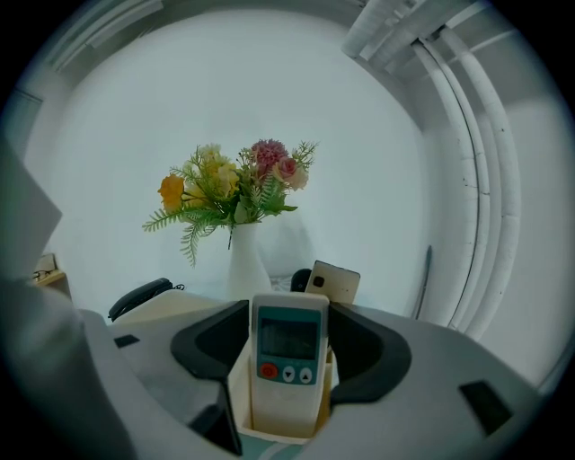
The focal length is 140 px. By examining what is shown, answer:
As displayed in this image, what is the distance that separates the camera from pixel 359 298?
1.006 feet

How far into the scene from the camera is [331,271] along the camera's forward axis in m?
0.107

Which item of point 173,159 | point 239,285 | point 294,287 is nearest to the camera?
point 294,287

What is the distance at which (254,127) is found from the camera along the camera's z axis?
0.394 m

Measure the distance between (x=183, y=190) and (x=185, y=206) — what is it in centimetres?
2.6

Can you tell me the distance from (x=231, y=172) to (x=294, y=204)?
28.8cm

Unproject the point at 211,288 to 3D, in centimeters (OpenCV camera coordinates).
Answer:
(-24.8, 18.4, 39.4)

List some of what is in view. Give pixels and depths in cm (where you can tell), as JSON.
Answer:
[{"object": "beige phone", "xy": [334, 282], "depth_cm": 10.5}, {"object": "white remote control", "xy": [288, 357]}]

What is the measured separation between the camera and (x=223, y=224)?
20.2 cm

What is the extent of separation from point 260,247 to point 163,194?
33.8cm

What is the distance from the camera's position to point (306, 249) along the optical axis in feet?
1.563

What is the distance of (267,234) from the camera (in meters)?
0.449

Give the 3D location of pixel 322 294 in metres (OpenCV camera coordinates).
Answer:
(0.030, 0.051, 0.104)

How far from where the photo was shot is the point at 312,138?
1.421 feet

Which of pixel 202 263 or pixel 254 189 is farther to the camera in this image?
pixel 202 263

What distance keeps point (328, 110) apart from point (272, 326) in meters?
0.688

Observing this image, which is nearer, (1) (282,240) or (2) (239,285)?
(2) (239,285)

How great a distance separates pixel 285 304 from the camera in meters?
0.092
